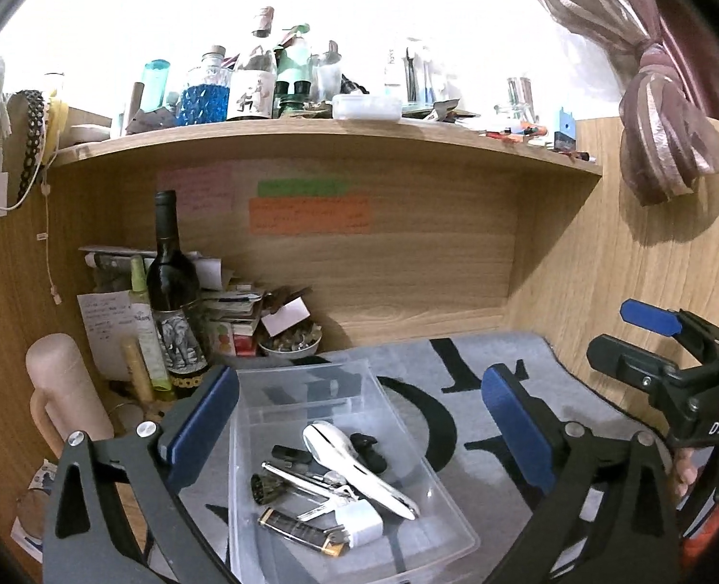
**Question:** Tell me the distance from the viewpoint to the metal pen located at (294, 481). Tell me briefly.
**Answer:** 242 mm, roughly.

**Question:** Tell me the distance from the viewpoint to the small black clip located at (370, 449). Tell me briefly.
**Answer:** 290 mm, roughly.

**Question:** Tell me the distance from the viewpoint to the desk alcove located at (409, 269). Tell me briefly.
**Answer:** 546 mm, roughly.

